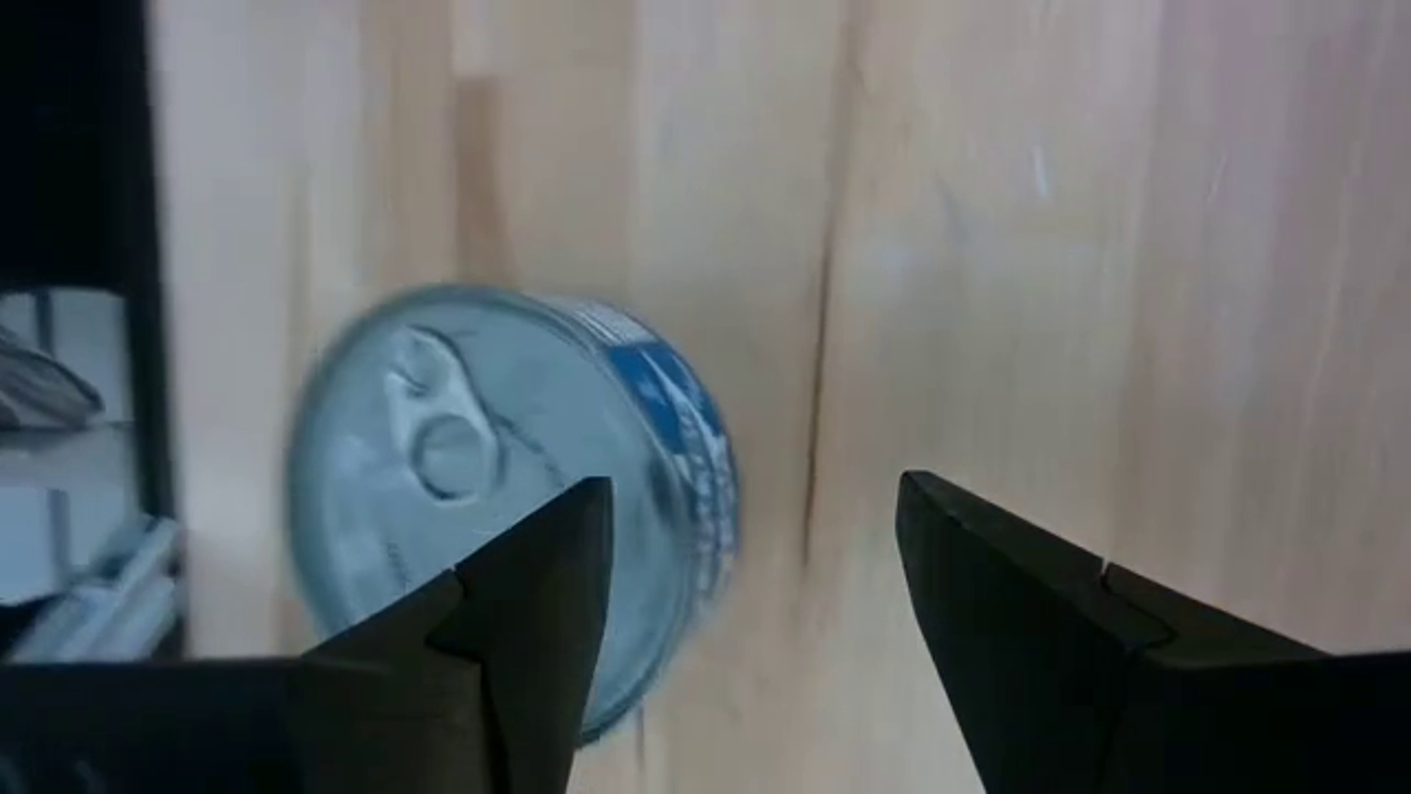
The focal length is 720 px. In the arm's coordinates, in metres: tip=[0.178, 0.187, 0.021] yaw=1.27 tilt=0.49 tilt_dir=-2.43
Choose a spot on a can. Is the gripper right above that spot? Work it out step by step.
Can: pixel (492, 395)
Spot straight below the gripper: (822, 477)
Error right in the image ≈ -0.047 m
Error up in the image ≈ 0.017 m
Image right, in the arm's axes = (cos(yaw), sin(yaw)) = (cos(1.27), sin(1.27)) = (0.296, 0.955)
Image up, in the arm's axes = (-sin(yaw), cos(yaw)) = (-0.955, 0.296)
Move = error right * image right + error up * image up = -0.047 * (0.296, 0.955) + 0.017 * (-0.955, 0.296) = (-0.030, -0.040) m
Goal = tip + move = (0.178, 0.187) + (-0.030, -0.040) = (0.148, 0.147) m
Distance to move = sqrt((-0.030)^2 + (-0.040)^2) = 0.050 m
Lined up (within 0.02 m)? 0.050 >= 0.02, so no
